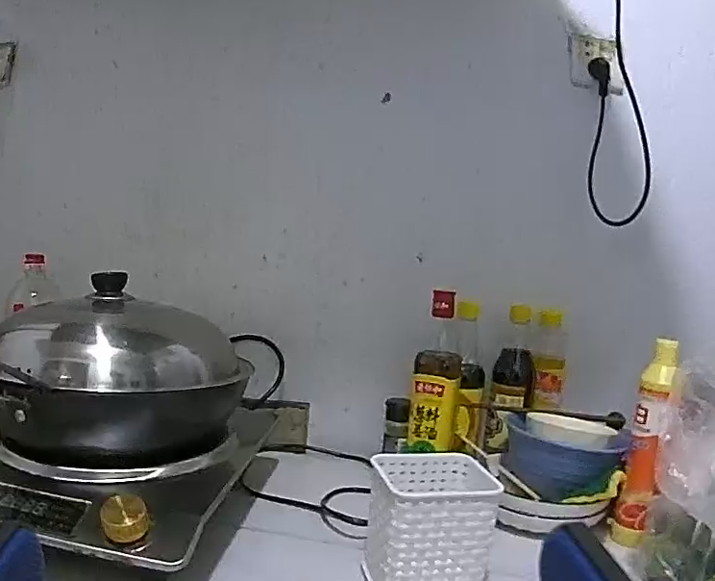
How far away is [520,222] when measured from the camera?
861 mm

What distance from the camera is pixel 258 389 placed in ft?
2.88

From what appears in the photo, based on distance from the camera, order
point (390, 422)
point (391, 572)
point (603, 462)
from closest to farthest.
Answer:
point (391, 572) < point (603, 462) < point (390, 422)

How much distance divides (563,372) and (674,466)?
13.36 inches

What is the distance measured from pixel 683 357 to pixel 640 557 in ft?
1.42

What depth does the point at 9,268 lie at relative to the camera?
0.88 metres

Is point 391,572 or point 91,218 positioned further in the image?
point 91,218

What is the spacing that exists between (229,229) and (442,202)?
320mm

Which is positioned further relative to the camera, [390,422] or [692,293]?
[692,293]

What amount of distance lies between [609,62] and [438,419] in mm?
620

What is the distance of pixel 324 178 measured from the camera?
34.05 inches

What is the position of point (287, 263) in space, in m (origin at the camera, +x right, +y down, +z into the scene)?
(-0.103, -0.041, 0.873)

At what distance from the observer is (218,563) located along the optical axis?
515 millimetres

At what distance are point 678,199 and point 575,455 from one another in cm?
49.5

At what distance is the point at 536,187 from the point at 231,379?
543 millimetres

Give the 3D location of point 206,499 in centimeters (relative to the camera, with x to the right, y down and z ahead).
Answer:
(-13.2, 18.4, 48.6)

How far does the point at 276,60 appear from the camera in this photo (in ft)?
2.81

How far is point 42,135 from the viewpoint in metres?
0.87

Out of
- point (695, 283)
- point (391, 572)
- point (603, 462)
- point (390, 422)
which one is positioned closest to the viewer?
point (391, 572)

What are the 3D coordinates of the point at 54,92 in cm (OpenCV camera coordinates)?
(-49.9, -34.9, 86.5)

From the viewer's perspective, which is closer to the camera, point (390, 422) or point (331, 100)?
point (390, 422)

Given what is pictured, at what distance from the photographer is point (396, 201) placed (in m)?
0.86

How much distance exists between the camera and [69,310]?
1.821 ft
